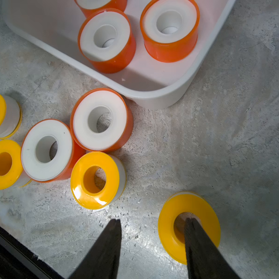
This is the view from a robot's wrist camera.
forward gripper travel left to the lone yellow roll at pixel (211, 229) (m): 0.031
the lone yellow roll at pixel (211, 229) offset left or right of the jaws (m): right 0.055
